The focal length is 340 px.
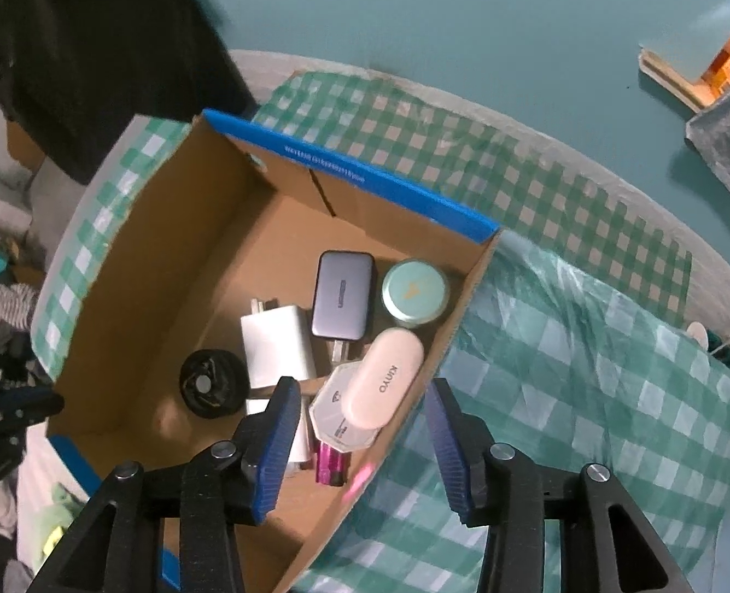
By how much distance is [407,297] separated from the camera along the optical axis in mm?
212

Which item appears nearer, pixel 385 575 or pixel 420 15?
pixel 385 575

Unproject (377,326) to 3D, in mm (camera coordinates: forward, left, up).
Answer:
(252, -9, -22)

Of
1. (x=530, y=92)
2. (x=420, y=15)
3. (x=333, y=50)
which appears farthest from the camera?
(x=333, y=50)

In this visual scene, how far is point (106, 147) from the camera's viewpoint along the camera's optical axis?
602mm

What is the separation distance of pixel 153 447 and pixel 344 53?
0.856 m

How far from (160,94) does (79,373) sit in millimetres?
832

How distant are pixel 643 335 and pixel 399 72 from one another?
0.718 meters

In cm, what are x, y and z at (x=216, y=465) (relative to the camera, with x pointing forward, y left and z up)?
(6.9, 3.6, -4.1)

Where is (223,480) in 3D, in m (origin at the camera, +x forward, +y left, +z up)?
(0.066, 0.033, -0.043)

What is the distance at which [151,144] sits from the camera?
35.5cm

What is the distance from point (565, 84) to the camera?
446 millimetres

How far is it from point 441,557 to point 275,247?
318 mm

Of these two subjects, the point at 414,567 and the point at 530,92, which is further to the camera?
the point at 530,92

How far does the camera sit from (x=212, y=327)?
28.9cm

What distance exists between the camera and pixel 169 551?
0.165 metres

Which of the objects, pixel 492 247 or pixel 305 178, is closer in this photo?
pixel 492 247

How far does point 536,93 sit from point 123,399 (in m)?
0.799

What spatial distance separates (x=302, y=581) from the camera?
0.746 ft

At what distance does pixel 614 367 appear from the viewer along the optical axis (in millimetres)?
241

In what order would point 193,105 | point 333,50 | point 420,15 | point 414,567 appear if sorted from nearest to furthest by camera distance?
point 414,567 < point 420,15 < point 333,50 < point 193,105

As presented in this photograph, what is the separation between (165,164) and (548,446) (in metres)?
0.378

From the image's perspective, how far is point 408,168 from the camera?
68.5cm
